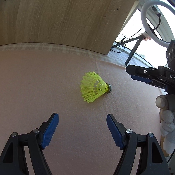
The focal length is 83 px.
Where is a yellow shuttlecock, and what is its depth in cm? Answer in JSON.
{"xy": [93, 87], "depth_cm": 15.7}
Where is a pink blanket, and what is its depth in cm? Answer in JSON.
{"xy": [28, 87], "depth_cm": 15.0}
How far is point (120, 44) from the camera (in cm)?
35.4
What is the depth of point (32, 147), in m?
0.050
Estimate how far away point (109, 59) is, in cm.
31.8
